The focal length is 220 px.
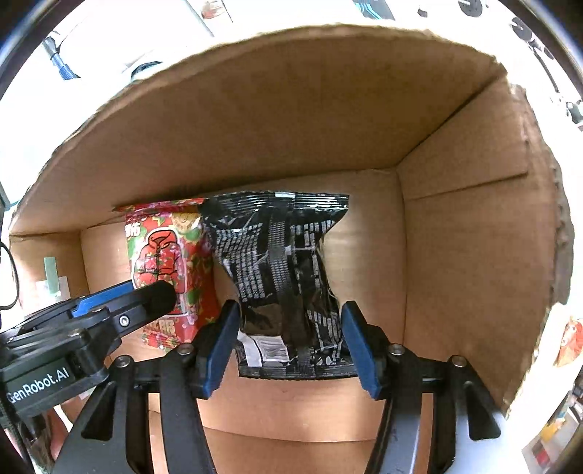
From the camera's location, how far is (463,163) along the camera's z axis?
0.064 meters

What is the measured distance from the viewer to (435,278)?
98 mm

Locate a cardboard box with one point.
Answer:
[328,109]

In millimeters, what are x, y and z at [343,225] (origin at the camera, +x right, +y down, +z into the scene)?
(29, -11, 116)

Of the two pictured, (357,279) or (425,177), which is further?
(357,279)

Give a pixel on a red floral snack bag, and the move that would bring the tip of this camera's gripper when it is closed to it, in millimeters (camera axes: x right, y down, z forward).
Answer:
(164, 255), offset (-68, -32, -23)

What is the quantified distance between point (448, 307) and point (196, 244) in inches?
5.24

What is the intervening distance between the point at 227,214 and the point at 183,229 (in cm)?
3.0

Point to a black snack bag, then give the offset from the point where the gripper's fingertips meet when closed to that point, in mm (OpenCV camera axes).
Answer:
[284, 269], offset (-3, -26, -31)

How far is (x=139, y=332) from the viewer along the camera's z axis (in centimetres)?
14.8

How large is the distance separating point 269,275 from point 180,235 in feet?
0.168

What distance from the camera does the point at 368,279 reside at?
115mm

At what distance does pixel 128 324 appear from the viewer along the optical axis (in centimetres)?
7.5

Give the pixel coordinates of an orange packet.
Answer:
(568,339)

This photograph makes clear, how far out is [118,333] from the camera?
0.224 ft

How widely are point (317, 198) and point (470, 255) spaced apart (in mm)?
73

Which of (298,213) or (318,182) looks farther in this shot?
(318,182)

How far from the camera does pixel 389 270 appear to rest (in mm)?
113

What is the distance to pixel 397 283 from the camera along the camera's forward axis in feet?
0.370

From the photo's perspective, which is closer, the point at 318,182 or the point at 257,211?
the point at 257,211

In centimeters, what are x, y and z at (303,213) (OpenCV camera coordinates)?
(0.6, -1.4, 9.5)
